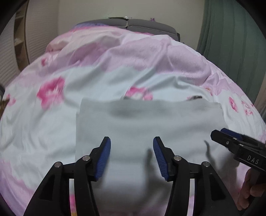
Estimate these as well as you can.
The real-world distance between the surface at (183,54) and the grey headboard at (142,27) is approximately 155.9 centimeters.
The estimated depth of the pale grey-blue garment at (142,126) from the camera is 16.4 centimeters.
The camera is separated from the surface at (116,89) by 20.5 centimeters.
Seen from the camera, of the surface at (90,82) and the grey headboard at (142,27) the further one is the grey headboard at (142,27).
